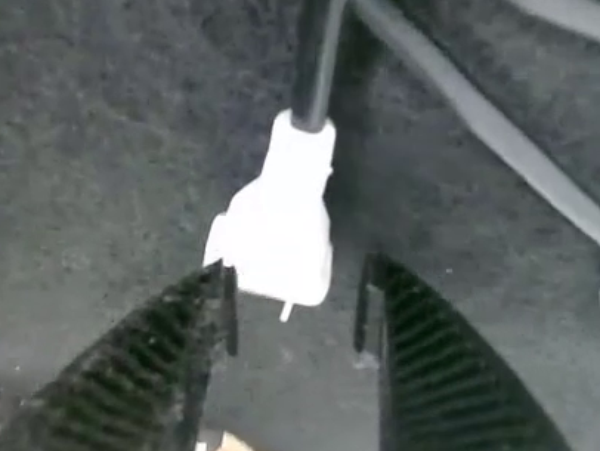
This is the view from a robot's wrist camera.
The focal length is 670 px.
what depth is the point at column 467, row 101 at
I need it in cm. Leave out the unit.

10.5

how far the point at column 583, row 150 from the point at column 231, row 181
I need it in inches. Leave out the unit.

2.4

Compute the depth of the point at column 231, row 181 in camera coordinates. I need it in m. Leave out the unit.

0.126

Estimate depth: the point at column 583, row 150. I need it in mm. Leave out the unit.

111

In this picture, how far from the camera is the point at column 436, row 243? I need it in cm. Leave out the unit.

13.1

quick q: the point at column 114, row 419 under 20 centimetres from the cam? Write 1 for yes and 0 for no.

1

